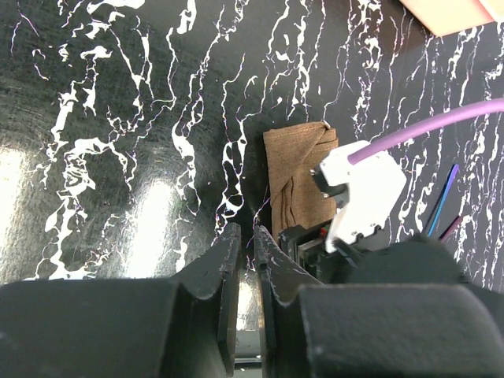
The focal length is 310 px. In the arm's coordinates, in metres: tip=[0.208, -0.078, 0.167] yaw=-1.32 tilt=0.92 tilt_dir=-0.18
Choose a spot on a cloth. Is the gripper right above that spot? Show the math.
Cloth: pixel (298, 147)
Where the gripper would land: (168, 202)
Error right in the image ≈ 0.134 m
Error up in the image ≈ 0.056 m
Image right, in the arm's axes = (cos(yaw), sin(yaw)) = (cos(-1.32), sin(-1.32)) = (0.248, -0.969)
Image up, in the arm's axes = (-sin(yaw), cos(yaw)) = (0.969, 0.248)
Move = error right * image right + error up * image up = 0.134 * (0.248, -0.969) + 0.056 * (0.969, 0.248) = (0.087, -0.116) m
Target = tip + move = (0.208, -0.078) + (0.087, -0.116) = (0.295, -0.194) m
Length of the move = sqrt(0.087^2 + (-0.116)^2) = 0.145 m
Lined up (within 0.02 m)? 0.145 >= 0.02, so no
